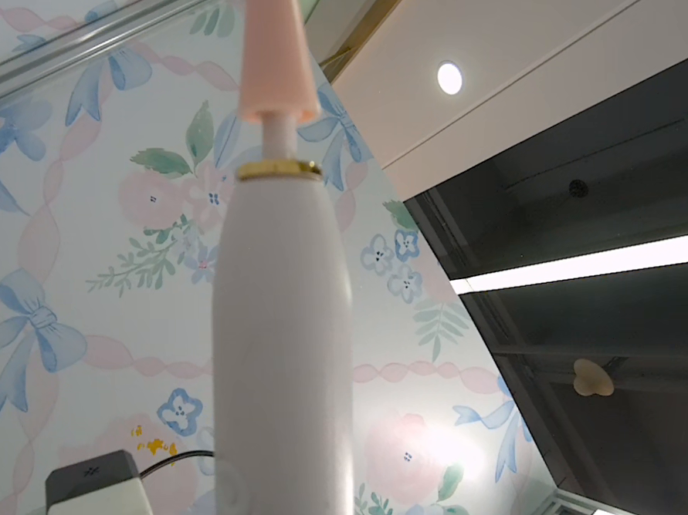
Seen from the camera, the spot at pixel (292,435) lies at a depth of 7.2 cm.
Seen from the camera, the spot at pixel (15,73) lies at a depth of 65.1 cm.
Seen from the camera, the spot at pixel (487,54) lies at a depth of 188.9 cm.
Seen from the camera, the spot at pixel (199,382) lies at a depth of 71.7 cm.
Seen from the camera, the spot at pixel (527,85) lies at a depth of 184.5 cm.
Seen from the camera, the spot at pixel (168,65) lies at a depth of 75.6 cm.
